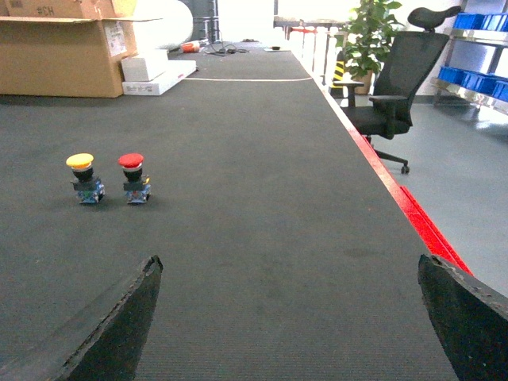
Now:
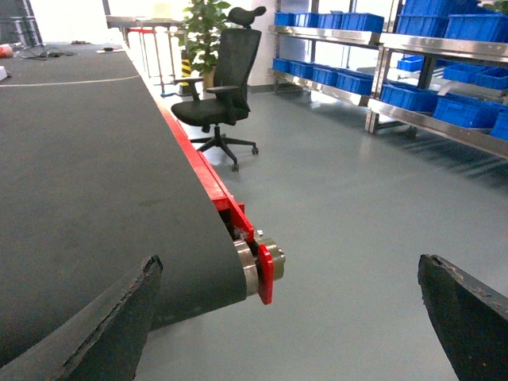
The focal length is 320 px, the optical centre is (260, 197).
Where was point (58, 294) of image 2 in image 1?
[268, 369]
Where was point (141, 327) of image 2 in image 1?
on the gripper
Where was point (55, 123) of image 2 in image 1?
[238, 123]
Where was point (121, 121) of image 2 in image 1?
[301, 129]
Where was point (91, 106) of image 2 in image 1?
[270, 108]
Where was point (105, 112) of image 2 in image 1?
[283, 116]
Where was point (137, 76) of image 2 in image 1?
[309, 79]
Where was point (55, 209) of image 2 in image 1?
[251, 233]
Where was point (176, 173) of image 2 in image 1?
[380, 213]
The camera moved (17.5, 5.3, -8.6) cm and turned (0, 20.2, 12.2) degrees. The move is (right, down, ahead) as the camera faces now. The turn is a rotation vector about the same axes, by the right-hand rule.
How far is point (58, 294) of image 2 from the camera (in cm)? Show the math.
Match in image 1: (268, 369)
Lens distortion: small
With the camera's turn undone = (268, 369) rotated by (0, -20.2, -12.2) degrees = (191, 381)
Parallax in x = 191 - 58 = 133 px
Pixels from centre = 191 - 260 = -69 px
Depth = (focal length * move right - pixels from centre * move ahead) / parallax = (320 * 17.5 - (-69) * (-8.6)) / 133 = (5600 - 593.4) / 133 = 5006.6 / 133 = 37.6 cm
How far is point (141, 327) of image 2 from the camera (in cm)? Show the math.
Match in image 1: it moves with the camera, so can't triangulate
Depth by eye ~ 8.6 cm
